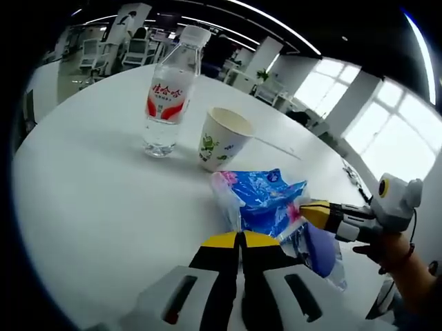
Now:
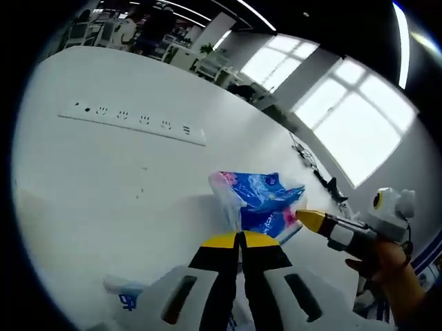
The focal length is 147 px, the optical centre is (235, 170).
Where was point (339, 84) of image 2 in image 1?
[382, 108]
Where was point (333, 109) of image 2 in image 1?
[378, 133]
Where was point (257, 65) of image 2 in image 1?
[309, 91]
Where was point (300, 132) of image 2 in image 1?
[350, 157]
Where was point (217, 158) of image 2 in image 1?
[308, 166]
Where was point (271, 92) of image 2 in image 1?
[324, 117]
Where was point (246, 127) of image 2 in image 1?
[315, 151]
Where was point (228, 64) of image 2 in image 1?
[283, 90]
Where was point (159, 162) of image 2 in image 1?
[289, 163]
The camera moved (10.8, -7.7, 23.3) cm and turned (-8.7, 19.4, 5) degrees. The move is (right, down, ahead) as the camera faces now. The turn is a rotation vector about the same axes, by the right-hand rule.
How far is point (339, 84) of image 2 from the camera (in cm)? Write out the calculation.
In image 1: (382, 108)
Lens distortion: too large to triangulate
Depth ~ 170.1 cm
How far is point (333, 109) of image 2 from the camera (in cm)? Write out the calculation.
In image 1: (378, 133)
Lens distortion: too large to triangulate
Depth ~ 181.8 cm
